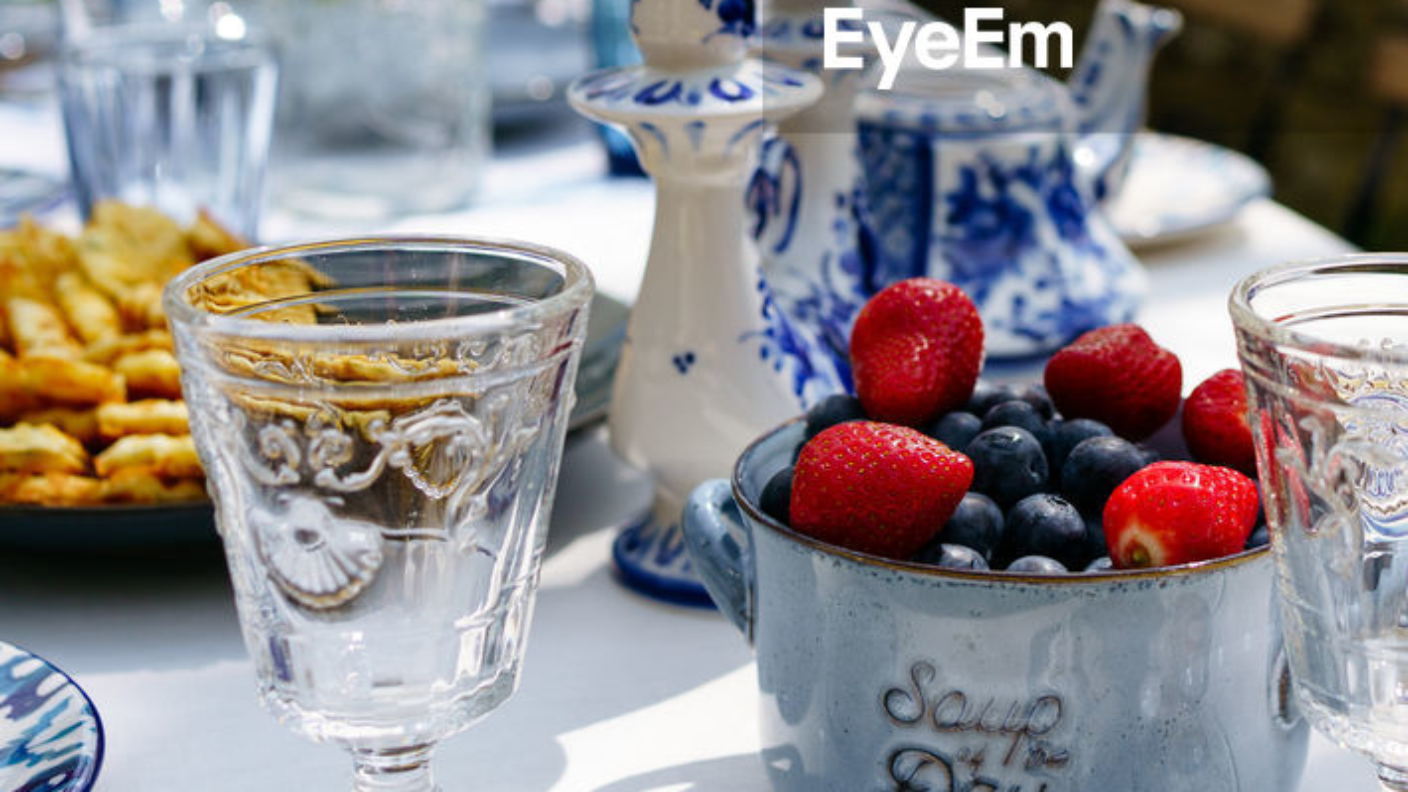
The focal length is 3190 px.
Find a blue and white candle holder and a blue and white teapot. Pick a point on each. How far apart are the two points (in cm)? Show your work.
Blue and white candle holder: at (698, 235), depth ≈ 98.2 cm
Blue and white teapot: at (1013, 181), depth ≈ 110.5 cm
Offset in the image plane ≈ 9.2 cm
Depth offset = 110.5 - 98.2 = 12.3 cm
Distance = √(offset in the image plane² + depth offset²) = √(9.2² + 12.3²) = 15.4 cm
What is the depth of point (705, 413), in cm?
96.7
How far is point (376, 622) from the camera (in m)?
0.775
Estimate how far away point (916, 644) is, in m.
0.804
